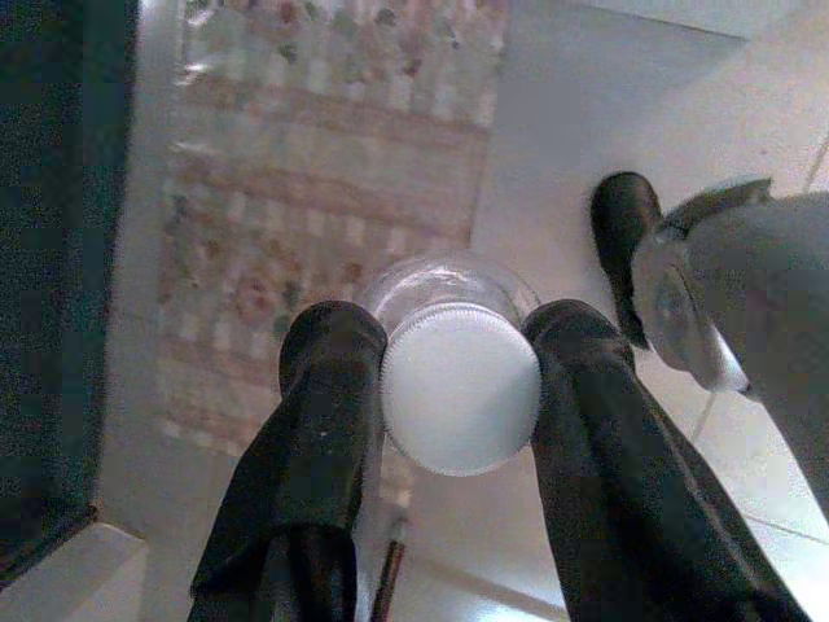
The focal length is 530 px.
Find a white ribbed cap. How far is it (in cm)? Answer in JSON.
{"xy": [461, 376], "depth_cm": 8.8}
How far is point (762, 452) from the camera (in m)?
0.622
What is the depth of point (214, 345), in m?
0.722
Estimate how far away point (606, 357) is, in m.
0.080
